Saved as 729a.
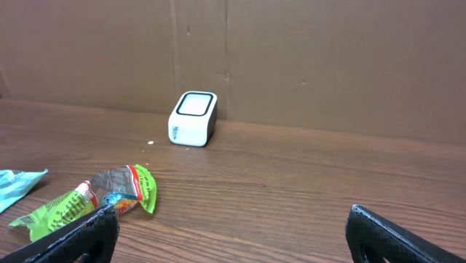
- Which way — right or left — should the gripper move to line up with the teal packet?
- Left.
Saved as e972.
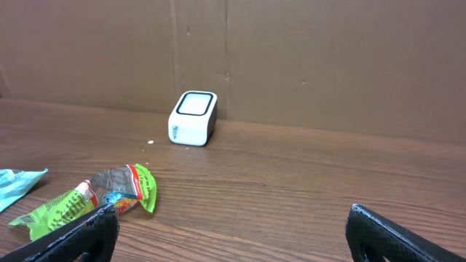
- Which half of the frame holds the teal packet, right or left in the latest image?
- Left.
